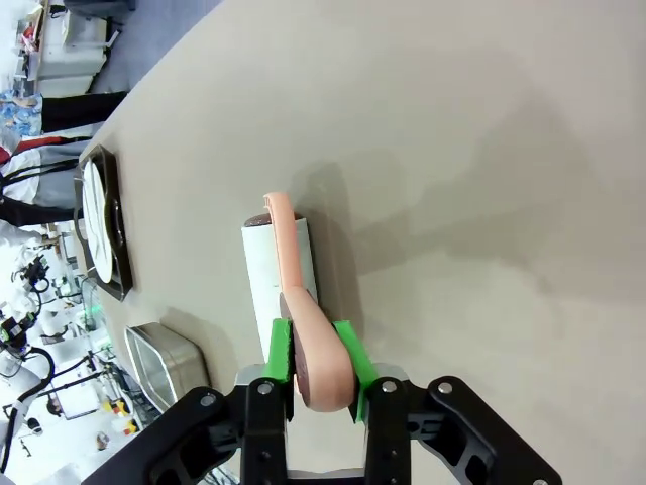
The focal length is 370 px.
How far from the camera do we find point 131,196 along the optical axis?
0.524 metres

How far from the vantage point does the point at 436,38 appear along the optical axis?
0.550 feet

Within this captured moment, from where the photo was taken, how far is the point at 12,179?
0.946m

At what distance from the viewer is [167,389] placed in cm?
52.9

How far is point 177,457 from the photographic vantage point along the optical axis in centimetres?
8.1

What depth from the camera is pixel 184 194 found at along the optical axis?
38.7cm

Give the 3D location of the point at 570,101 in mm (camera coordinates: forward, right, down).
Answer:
(131, 112, -67)

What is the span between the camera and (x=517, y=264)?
6.56 inches

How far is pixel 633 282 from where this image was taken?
0.412 feet

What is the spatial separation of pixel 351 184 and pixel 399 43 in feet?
0.301

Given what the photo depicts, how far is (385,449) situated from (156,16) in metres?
3.105

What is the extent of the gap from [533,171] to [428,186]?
0.059m

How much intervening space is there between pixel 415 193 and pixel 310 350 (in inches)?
4.53

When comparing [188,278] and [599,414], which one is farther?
[188,278]

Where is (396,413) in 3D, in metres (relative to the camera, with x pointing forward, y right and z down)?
(0.093, 0.020, 0.046)

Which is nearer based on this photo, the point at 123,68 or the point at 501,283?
the point at 501,283

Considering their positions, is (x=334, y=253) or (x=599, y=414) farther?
(x=334, y=253)
